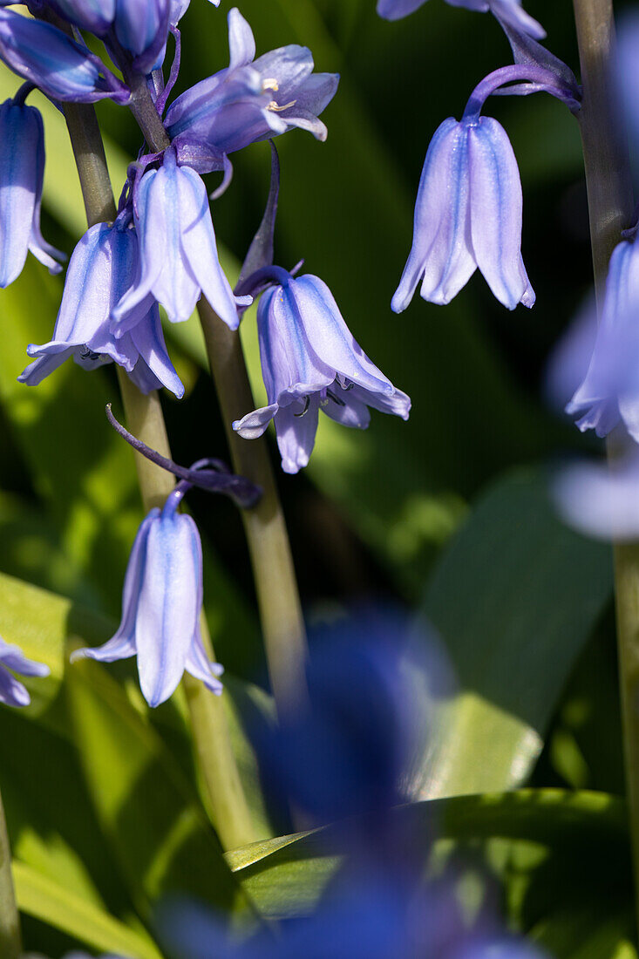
(1) Depth to the flower stalk at x=156, y=495, please. A rough figure will do. Say it as you would aloud.
Solution: one hundred fifty-seven millimetres
(2) How far are the drooping flower bell at x=478, y=192 and the bluebell flower at x=163, y=607 from each other? A rough figure will do. Say it as you would aloud.
Solution: fifty millimetres
(3) Is it the case that point x=345, y=678 is closer to the camera than the broad green leaf at x=463, y=830? Answer yes or no.
Solution: no
(4) Find the distance between point x=397, y=530 and the broad green leaf at x=463, y=830. A rough figure will do. Say it as you would aloud.
Solution: fifty-eight millimetres
